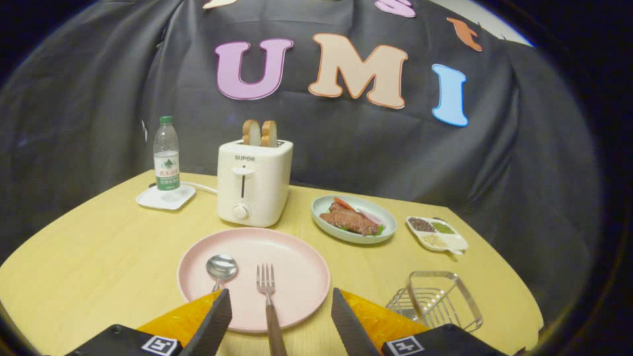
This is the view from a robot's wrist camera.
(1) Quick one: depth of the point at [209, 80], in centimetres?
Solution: 69.3
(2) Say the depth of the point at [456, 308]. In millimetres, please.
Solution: 235
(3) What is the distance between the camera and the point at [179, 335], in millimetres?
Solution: 57
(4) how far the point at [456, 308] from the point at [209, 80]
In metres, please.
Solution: 1.044
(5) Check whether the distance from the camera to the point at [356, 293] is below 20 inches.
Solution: yes
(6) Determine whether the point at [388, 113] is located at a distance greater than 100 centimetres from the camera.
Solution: no
